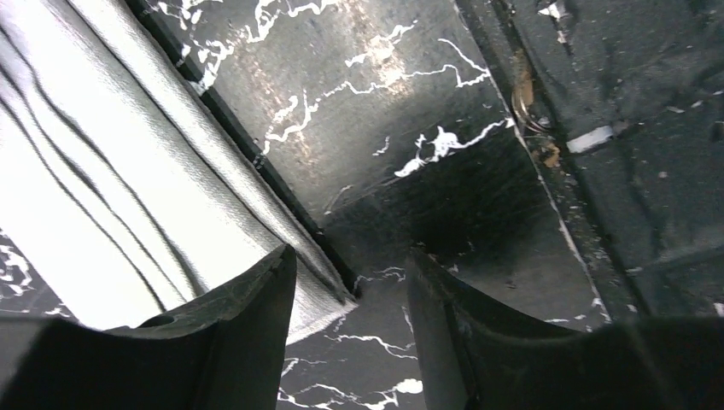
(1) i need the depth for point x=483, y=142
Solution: 0.127 m.
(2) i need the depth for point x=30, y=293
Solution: 0.263 m.
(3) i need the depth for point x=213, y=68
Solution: 0.151 m.
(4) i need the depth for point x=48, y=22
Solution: 0.153 m.
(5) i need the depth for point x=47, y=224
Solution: 0.201 m.
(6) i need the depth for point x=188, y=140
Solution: 0.154 m.
